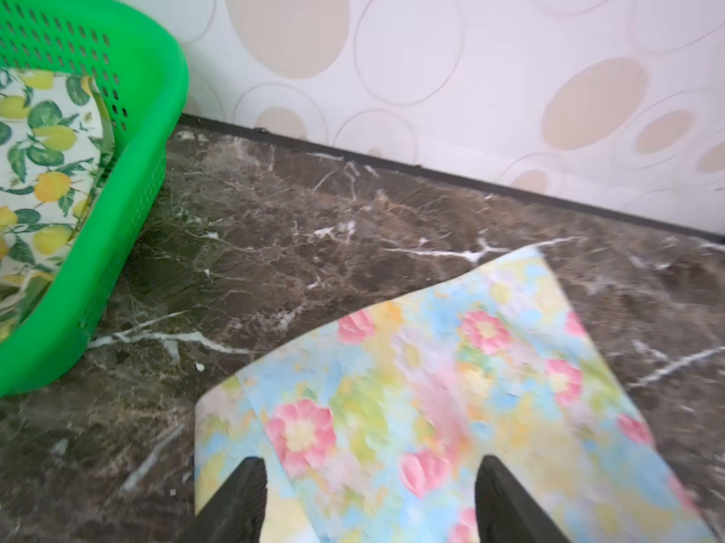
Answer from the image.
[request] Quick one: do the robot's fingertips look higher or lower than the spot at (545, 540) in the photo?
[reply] higher
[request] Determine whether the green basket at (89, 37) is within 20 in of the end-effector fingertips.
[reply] yes
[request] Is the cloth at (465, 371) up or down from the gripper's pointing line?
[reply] down
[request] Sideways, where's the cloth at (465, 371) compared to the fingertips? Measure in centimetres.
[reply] right: 8.5
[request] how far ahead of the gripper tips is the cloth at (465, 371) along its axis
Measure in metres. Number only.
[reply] 0.164
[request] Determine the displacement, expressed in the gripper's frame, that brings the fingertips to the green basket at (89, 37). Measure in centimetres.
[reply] left: 19.5, then up: 13.4, then forward: 21.6
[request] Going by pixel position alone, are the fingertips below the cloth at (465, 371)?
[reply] yes
